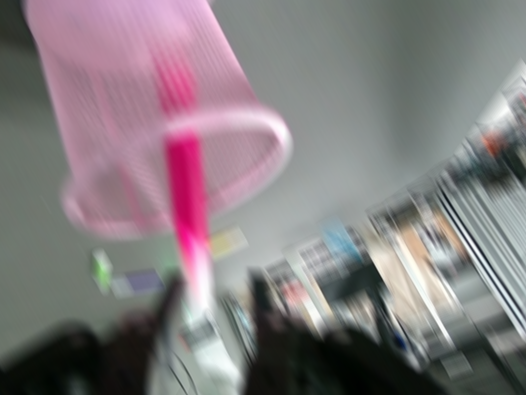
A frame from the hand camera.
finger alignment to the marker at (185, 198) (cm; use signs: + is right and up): (-1.0, 5.5)
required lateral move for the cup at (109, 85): left
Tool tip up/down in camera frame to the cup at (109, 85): up
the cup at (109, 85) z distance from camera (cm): 11.3
